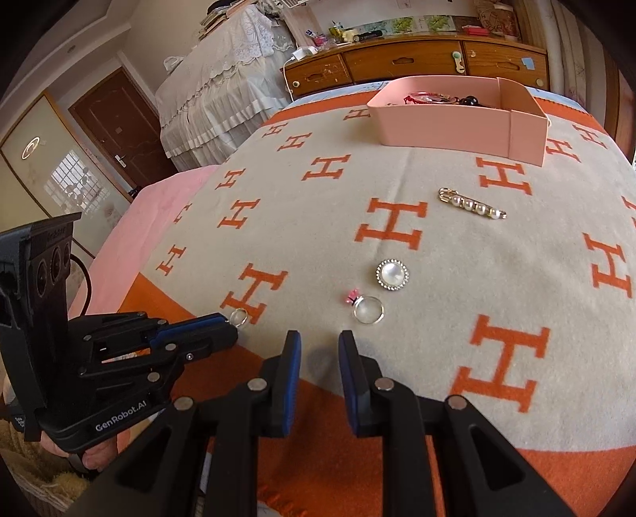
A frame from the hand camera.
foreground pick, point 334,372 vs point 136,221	Point 334,372.
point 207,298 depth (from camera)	19.9 cm.
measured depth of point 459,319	11.0 cm.
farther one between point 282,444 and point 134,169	Point 134,169.
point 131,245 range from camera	82.7 cm.
